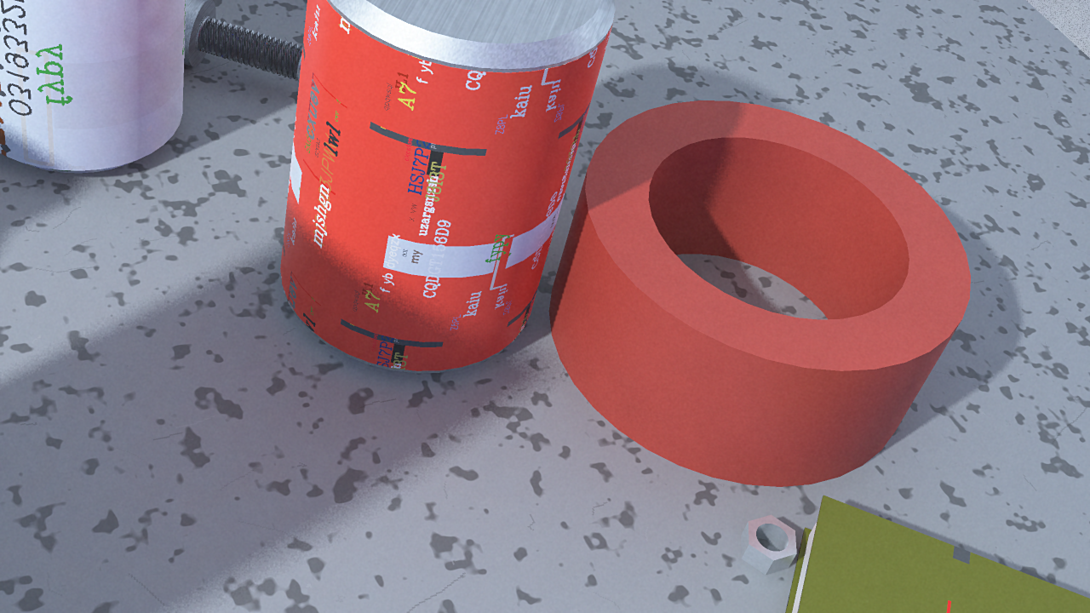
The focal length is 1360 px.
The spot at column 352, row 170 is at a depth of 13.0 in.
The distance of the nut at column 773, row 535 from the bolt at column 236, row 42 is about 9.2 in.
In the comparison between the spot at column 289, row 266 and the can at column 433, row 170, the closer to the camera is the can at column 433, row 170.
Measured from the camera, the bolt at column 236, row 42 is 17.5 in away.
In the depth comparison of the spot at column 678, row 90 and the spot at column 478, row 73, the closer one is the spot at column 478, row 73.
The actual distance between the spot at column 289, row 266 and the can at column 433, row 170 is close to 2.8 in.
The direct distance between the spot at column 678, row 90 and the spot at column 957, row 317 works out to 6.8 in.
